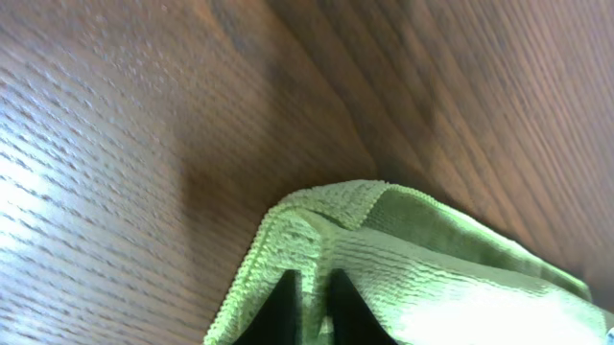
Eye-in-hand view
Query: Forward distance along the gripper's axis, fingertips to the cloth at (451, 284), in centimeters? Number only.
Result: 3.2
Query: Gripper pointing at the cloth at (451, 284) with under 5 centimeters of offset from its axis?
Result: no
